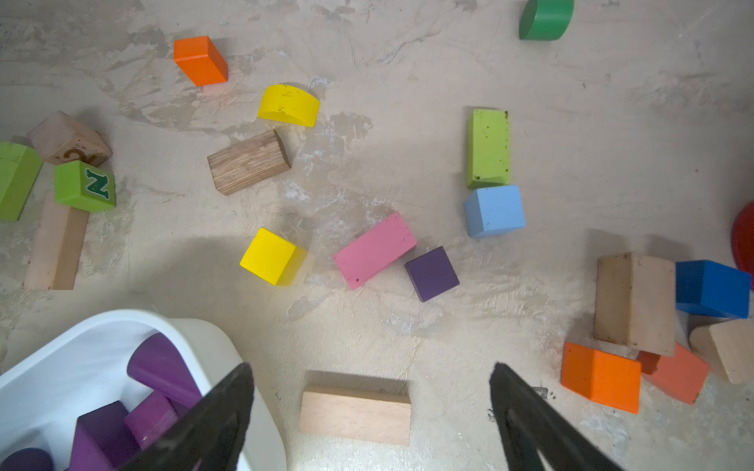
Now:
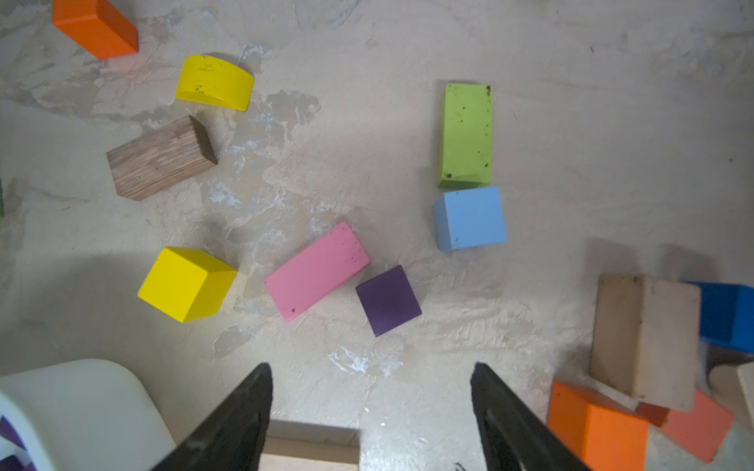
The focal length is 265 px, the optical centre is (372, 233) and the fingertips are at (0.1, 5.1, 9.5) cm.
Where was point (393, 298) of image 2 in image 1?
[439, 269]
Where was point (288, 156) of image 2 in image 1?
[347, 162]
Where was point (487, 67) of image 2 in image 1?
[503, 97]
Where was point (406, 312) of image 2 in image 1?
[447, 283]
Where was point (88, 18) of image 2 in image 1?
[201, 56]
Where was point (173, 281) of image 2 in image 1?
[269, 253]
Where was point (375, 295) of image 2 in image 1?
[423, 268]
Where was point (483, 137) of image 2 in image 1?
[504, 149]
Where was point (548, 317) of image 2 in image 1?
[559, 291]
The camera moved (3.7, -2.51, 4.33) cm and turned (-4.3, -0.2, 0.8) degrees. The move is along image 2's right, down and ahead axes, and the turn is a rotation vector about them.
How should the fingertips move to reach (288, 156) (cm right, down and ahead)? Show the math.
Match in image 1: (347, 162)
Lens distortion: small
Corrected for the turn = (347, 162) rotated by (4.3, 0.2, -0.8) degrees = (346, 141)
Disparity in x = 346 - 288 = 58 px
Pixels from centre = 346 - 372 = -26 px
Depth = (focal length * move right - pixels from centre * move ahead) / disparity = (265 * 3.7 - (-26) * 4.33) / 58 = (980.5 - (-112.58)) / 58 = 1093.08 / 58 = 18.8 cm
Right of the camera: about -6.0 cm
Down from the camera: about -5.1 cm
Offset = (right, down, depth) - fingertips = (-6.0, -5.1, 18.8) - (0.1, 5.1, 9.5) = (-6.1, -10.2, 9.3) cm
If I closed now, would that point be between the fingertips? no
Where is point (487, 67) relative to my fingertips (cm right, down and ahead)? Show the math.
Match in image 1: (503, 97)
Lens distortion: small
Corrected for the turn = (503, 97) rotated by (4.3, 0.2, -0.8) degrees = (508, 69)
Disparity in x = 508 - 487 = 21 px
Pixels from centre = 508 - 372 = 136 px
Depth = (focal length * move right - pixels from centre * move ahead) / disparity = (265 * 3.7 - 136 * 4.33) / 21 = (980.5 - 588.88) / 21 = 391.62 / 21 = 18.6 cm
Right of the camera: about 8.0 cm
Down from the camera: about -10.9 cm
Offset = (right, down, depth) - fingertips = (8.0, -10.9, 18.6) - (0.1, 5.1, 9.5) = (7.9, -16.0, 9.1) cm
If I closed now, would that point be between the fingertips? no
